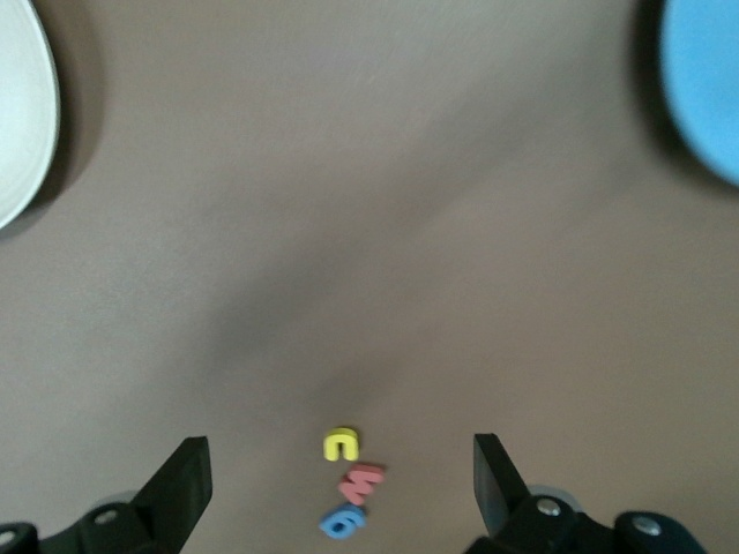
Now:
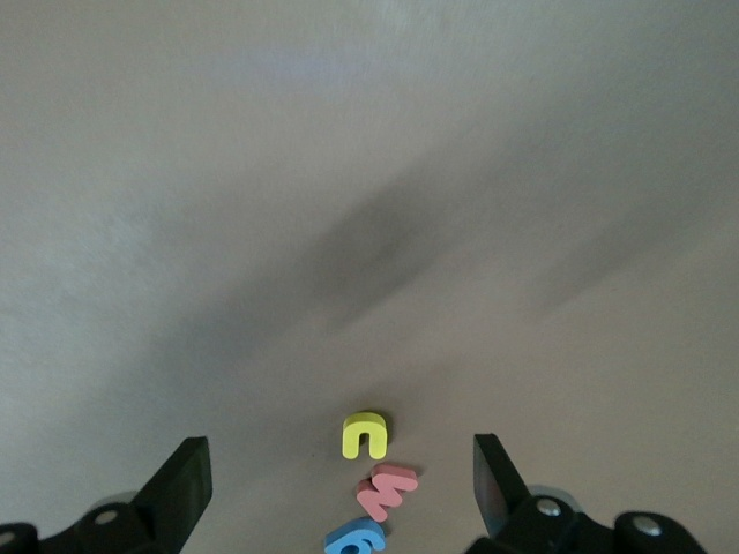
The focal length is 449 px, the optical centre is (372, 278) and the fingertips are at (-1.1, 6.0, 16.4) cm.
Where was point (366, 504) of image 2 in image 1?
[346, 493]
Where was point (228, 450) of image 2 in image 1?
[228, 447]
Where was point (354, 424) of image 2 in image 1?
[333, 435]
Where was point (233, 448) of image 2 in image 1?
[234, 445]
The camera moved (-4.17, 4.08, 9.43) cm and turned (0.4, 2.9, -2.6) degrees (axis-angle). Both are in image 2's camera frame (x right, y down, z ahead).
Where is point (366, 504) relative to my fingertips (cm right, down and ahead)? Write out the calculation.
In image 1: (346, 493)
Lens distortion: small
Corrected for the turn = (346, 493) rotated by (-0.4, -2.9, 2.6) degrees = (313, 496)
Shift in x = 313 - 366 = -53 px
Pixels from centre = 313 - 372 = -59 px
Depth = (focal length × move right - pixels from centre × move ahead) / shift = (449 × (-4.17) - (-59) × 9.43) / (-53) = (-1872.33 - (-556.37)) / (-53) = -1315.96 / (-53) = 24.8 cm
Right of the camera ≈ -0.3 cm
Down from the camera ≈ 12.7 cm
From the fingertips = (right, down, depth) - fingertips = (-0.3, 12.7, 24.8) - (-1.1, 6.0, 16.4) = (0.8, 6.7, 8.4) cm
Between the fingers? no
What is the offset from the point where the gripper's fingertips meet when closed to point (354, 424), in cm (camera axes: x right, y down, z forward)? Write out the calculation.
In image 1: (333, 435)
Lens distortion: small
Corrected for the turn = (333, 435) rotated by (-0.4, -2.9, 2.6) degrees = (303, 437)
Shift in x = 303 - 354 = -51 px
Pixels from centre = 303 - 372 = -69 px
Depth = (focal length × move right - pixels from centre × move ahead) / shift = (449 × (-4.17) - (-69) × 9.43) / (-51) = (-1872.33 - (-650.67)) / (-51) = -1221.66 / (-51) = 24.0 cm
Right of the camera = (x - centre x) × depth / focal length = (354 - 372) × 24.0 / 449 = -1.0 cm
Down from the camera = (y - centre y) × depth / focal length = (424 - 278) × 24.0 / 449 = 7.8 cm
From the fingertips = (right, down, depth) - fingertips = (-1.0, 7.8, 24.0) - (-1.1, 6.0, 16.4) = (0.1, 1.8, 7.6) cm
Between the fingers? no
